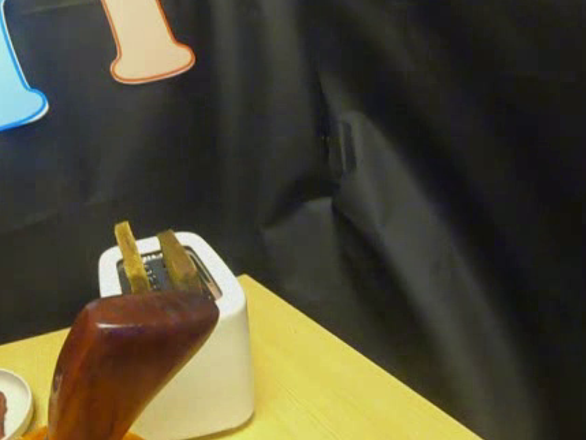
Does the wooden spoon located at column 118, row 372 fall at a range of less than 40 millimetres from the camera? Nope.
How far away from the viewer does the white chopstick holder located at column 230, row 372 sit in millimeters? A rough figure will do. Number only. 344
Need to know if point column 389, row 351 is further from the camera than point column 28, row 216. Yep.
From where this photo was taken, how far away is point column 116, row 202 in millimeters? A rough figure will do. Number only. 701
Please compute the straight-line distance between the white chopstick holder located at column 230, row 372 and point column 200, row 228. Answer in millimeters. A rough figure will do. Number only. 499
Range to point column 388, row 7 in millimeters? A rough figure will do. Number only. 694
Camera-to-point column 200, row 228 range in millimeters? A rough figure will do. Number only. 811
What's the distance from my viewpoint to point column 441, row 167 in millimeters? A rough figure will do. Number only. 729
